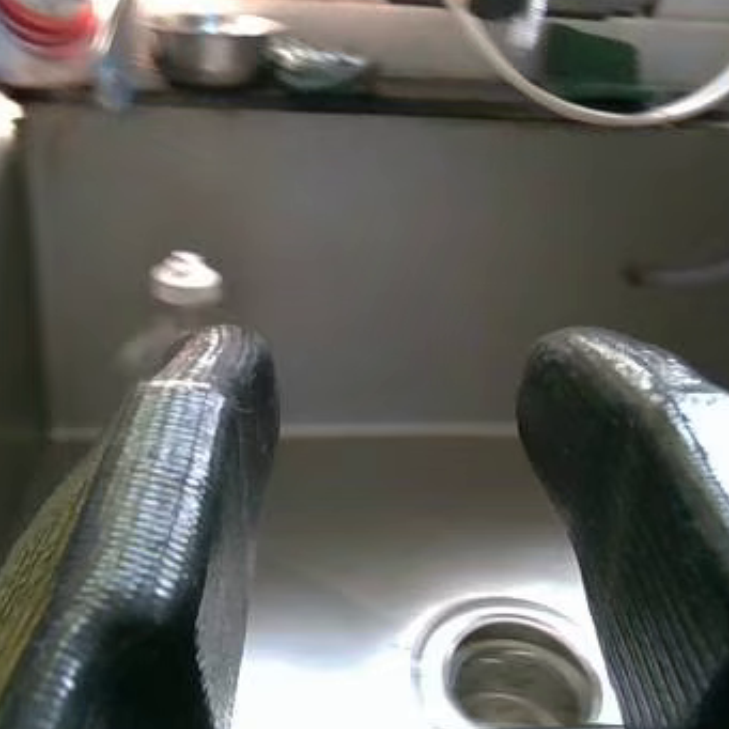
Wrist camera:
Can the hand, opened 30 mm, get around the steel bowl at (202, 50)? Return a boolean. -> false
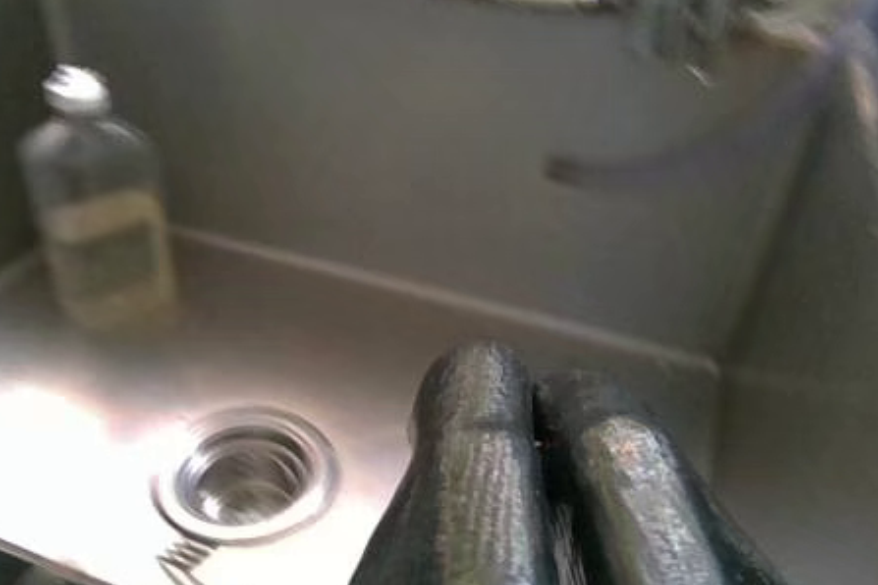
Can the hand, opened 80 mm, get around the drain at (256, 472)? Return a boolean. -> false
